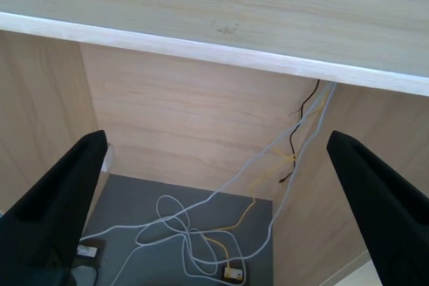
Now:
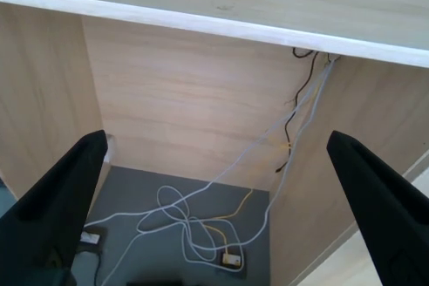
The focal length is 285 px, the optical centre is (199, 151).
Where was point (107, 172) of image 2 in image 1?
[105, 180]
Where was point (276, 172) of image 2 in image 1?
[280, 182]
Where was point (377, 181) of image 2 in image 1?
on the gripper
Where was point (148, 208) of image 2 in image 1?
[148, 220]
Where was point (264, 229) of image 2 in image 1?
[268, 242]
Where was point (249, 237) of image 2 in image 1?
[252, 251]
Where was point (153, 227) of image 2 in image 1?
[152, 239]
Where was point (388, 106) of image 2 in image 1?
[405, 127]
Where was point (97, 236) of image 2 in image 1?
[94, 249]
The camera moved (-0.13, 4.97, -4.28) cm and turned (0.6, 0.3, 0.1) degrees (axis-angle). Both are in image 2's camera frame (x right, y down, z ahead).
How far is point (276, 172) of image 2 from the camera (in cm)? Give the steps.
In image 1: (280, 182)
Lens distortion: small
Corrected for the turn = (280, 182) rotated by (-0.6, -0.3, -0.1) degrees = (279, 185)
Parallax in y = 185 - 172 = 13 px
Pixels from centre = 185 - 151 = 34 px
Depth = (focal length × move down - pixels from centre × move ahead) / parallax = (285 × 4.97 - 34 × (-4.28)) / 13 = (1416.45 - (-145.52)) / 13 = 1561.97 / 13 = 120.2 cm
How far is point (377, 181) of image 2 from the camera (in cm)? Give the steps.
In image 1: it moves with the camera, so can't triangulate
Estimated depth ≈ 9.0 cm
